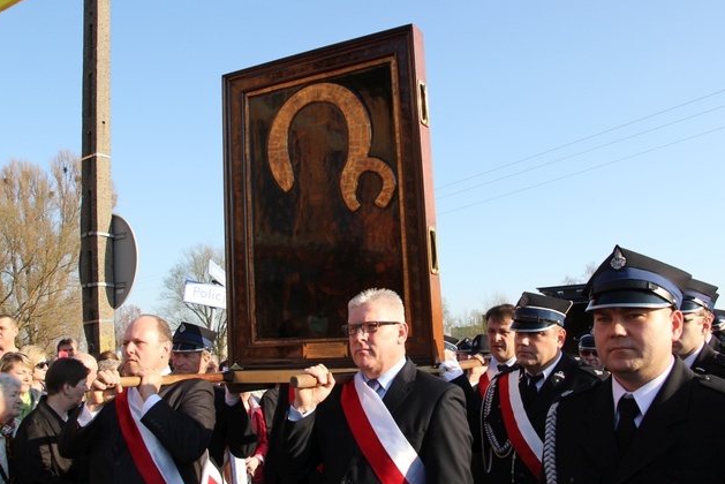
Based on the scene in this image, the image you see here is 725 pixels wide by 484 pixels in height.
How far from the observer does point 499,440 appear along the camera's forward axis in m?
4.50

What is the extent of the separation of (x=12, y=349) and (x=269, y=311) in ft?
13.7

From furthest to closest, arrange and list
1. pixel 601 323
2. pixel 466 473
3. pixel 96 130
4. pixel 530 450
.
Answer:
pixel 96 130 → pixel 530 450 → pixel 466 473 → pixel 601 323

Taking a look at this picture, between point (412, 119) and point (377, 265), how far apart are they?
0.84 m

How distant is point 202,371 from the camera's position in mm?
6889

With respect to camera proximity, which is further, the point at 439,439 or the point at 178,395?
the point at 178,395

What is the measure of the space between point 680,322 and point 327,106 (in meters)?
2.64

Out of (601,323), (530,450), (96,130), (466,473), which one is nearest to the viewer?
(601,323)

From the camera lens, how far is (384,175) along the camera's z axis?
14.8ft

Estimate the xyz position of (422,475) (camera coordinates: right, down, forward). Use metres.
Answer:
(0.25, 0.98, 3.34)

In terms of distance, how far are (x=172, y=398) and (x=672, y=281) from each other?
272 centimetres

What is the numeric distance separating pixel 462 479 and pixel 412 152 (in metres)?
1.88

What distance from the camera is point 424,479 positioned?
334cm

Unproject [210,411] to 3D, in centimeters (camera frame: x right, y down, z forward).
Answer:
(-82, 92, 430)

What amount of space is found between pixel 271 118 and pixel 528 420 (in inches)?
94.0

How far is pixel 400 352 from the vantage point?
11.9ft

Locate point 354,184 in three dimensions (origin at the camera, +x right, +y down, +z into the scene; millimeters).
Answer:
(-47, -331, 4627)

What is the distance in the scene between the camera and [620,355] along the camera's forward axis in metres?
2.62

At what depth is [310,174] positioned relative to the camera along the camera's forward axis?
15.9ft

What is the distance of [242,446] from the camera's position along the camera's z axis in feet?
16.2

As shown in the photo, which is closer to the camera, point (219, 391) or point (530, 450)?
point (530, 450)

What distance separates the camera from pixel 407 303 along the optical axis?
4.33m
